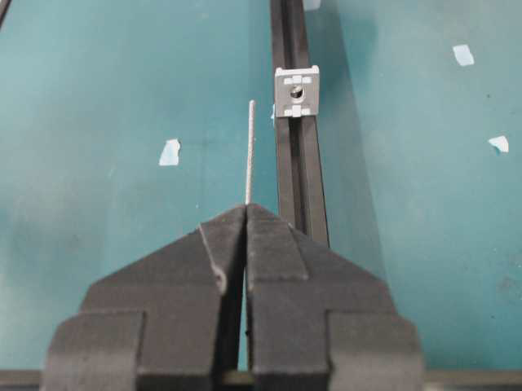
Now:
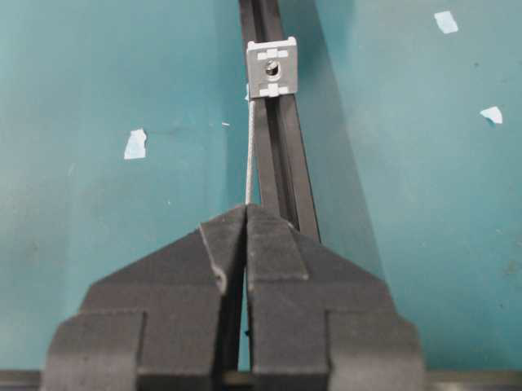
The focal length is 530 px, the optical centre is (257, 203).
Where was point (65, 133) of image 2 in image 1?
[107, 139]
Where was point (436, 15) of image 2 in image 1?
[455, 48]
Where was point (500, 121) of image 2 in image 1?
[506, 150]
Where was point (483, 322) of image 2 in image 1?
[475, 331]
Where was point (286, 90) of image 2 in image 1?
[308, 111]
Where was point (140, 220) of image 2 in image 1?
[170, 221]
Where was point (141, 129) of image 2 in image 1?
[176, 139]
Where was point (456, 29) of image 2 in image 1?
[472, 62]
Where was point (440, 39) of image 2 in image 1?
[455, 71]
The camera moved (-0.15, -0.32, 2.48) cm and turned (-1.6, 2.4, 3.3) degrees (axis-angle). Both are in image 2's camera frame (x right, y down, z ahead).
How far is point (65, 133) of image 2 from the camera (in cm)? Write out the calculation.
Same point in image 1: (107, 139)
Lens distortion: small
Corrected for the turn = (107, 139) rotated by (1.6, -2.4, -3.3) degrees = (78, 133)
Shift in x = 78 - 65 = 13 px
Pixels from centre = 78 - 257 = -179 px
Depth = (focal length * move right - pixels from centre * move ahead) / shift = (530 * (-0.15) - (-179) * 2.48) / 13 = (-79.5 - (-443.92)) / 13 = 364.42 / 13 = 28.0 cm
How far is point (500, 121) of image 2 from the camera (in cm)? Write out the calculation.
Same point in image 1: (506, 150)
Lens distortion: small
Corrected for the turn = (506, 150) rotated by (1.6, -2.4, -3.3) degrees = (476, 123)
Shift in x = 476 - 500 = -24 px
Pixels from centre = 476 - 257 = 219 px
Depth = (focal length * move right - pixels from centre * move ahead) / shift = (530 * (-0.15) - 219 * 2.48) / (-24) = (-79.5 - 543.12) / (-24) = -622.62 / (-24) = 25.9 cm
